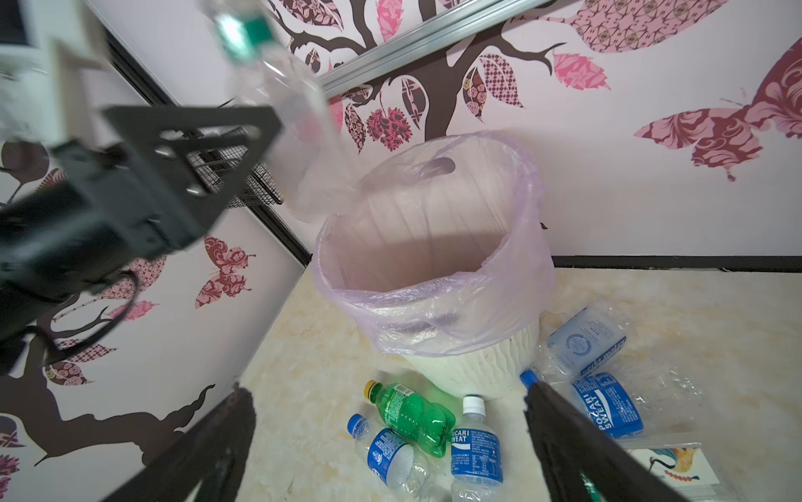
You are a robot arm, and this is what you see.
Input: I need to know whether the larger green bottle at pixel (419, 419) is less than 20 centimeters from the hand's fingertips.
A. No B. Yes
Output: A
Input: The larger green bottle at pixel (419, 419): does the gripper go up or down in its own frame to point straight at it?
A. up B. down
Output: B
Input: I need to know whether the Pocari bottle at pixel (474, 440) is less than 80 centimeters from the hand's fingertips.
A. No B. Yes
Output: B
